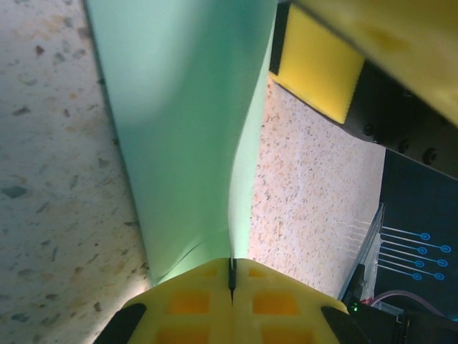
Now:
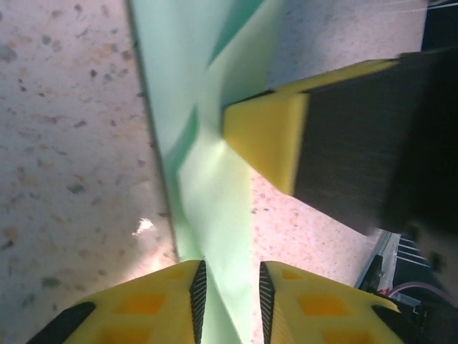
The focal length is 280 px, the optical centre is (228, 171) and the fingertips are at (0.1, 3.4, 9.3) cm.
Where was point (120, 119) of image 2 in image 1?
[76, 108]
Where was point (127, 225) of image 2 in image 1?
[84, 237]
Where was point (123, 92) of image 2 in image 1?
[79, 77]
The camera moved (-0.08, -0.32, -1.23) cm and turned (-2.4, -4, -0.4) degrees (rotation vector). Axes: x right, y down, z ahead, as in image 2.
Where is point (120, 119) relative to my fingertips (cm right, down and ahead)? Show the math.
Match in image 1: (76, 108)
Lens distortion: small
Corrected for the turn = (76, 108) rotated by (2.4, 4, 0.4) degrees = (99, 97)
Disparity in y = 97 - 119 = -22 px
Pixels from centre = 97 - 171 = -74 px
Depth = (focal length × move down - pixels from centre × move ahead) / disparity = (280 × (-0.32) - (-74) × (-1.23)) / (-22) = (-89.6 - 91.02) / (-22) = -180.62 / (-22) = 8.2 cm
Right of the camera = (x - centre x) × depth / focal length = (120 - 228) × 8.2 / 280 = -3.2 cm
Down from the camera = (y - centre y) × depth / focal length = (119 - 171) × 8.2 / 280 = -1.5 cm
Offset = (right, down, depth) - fingertips = (-3.2, -1.5, 8.2) - (0.1, 3.4, 9.3) = (-3.3, -4.9, -1.1) cm
Between the fingers? no
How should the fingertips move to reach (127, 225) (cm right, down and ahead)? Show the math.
Match in image 1: (84, 237)
Lens distortion: small
Corrected for the turn = (84, 237) rotated by (2.4, 4, 0.4) degrees = (109, 222)
Disparity in x = 109 - 127 = -18 px
Pixels from centre = 109 - 228 = -119 px
Depth = (focal length × move right - pixels from centre × move ahead) / disparity = (280 × (-0.08) - (-119) × (-1.23)) / (-18) = (-22.4 - 146.37) / (-18) = -168.77 / (-18) = 9.4 cm
Right of the camera = (x - centre x) × depth / focal length = (127 - 228) × 9.4 / 280 = -3.4 cm
Down from the camera = (y - centre y) × depth / focal length = (225 - 171) × 9.4 / 280 = 1.8 cm
Offset = (right, down, depth) - fingertips = (-3.4, 1.8, 9.4) - (0.1, 3.4, 9.3) = (-3.5, -1.6, 0.1) cm
Between the fingers? maybe
